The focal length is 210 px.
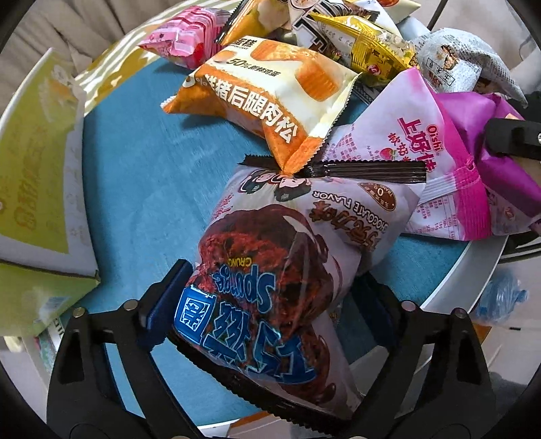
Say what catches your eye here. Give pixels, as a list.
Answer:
- chocolate sponge snack bag (277,270)

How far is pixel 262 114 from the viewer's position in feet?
0.301

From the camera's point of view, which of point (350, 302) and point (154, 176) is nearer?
point (350, 302)

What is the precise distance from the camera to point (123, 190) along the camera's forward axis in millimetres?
137

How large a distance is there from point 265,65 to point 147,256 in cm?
13.8

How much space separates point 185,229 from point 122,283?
0.223ft

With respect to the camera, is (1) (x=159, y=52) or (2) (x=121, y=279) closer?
(2) (x=121, y=279)

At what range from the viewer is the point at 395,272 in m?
0.106

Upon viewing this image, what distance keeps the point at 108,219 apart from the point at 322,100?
0.567 feet

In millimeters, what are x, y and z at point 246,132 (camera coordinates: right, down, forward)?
(-17, -54, 144)

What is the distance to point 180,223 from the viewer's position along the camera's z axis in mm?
127

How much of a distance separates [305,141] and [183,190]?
0.087 m

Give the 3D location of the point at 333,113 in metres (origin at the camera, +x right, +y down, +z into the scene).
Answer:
(0.033, -0.048, 0.097)

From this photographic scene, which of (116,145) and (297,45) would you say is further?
(116,145)

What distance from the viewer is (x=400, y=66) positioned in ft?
0.284

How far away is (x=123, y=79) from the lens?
0.425m

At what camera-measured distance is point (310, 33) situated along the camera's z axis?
0.353 ft

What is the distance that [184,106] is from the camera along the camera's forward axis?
0.114 metres
